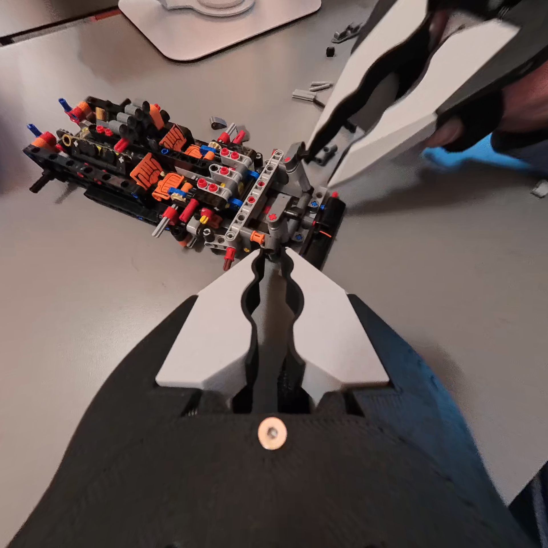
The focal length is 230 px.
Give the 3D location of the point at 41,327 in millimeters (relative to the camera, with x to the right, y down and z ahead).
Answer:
(-156, 36, 154)

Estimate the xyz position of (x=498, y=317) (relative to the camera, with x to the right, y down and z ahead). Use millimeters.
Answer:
(159, 31, 162)

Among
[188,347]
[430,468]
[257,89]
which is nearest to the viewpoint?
[430,468]

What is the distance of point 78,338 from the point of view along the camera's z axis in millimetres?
152

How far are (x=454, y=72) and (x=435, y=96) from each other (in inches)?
0.45

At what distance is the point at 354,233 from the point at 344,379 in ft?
0.47

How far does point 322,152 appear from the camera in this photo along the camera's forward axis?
8.09 inches

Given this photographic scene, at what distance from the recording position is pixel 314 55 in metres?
0.27

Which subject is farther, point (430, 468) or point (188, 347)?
point (188, 347)

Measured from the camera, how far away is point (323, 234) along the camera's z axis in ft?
0.57

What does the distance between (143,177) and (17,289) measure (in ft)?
0.39

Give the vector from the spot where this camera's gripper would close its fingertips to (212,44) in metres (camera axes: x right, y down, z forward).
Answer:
(-0.071, -0.248, 0.113)

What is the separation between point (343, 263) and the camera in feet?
0.58

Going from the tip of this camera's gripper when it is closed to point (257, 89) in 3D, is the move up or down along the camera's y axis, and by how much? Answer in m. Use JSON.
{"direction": "up", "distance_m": 0.181}

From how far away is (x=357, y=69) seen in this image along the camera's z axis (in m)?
0.14

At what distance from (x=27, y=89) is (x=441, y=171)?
1.376 ft

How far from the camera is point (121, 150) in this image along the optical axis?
0.16 meters

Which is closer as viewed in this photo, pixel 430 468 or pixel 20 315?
pixel 430 468

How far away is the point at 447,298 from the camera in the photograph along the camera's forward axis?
167mm

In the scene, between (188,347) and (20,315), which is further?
(20,315)

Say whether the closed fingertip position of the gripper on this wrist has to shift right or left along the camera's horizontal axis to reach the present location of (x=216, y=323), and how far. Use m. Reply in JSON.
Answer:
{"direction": "left", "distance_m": 0.020}

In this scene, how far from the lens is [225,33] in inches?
10.74

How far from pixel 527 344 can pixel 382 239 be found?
0.385 feet

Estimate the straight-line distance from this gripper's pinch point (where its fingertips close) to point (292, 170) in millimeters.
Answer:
55

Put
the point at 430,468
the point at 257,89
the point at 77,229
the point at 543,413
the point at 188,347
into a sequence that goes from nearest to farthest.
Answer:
the point at 430,468 < the point at 188,347 < the point at 543,413 < the point at 77,229 < the point at 257,89

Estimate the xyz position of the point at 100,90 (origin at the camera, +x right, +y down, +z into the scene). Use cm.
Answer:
(-18.1, -19.1, 23.9)

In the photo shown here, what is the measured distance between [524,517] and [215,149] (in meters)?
0.33
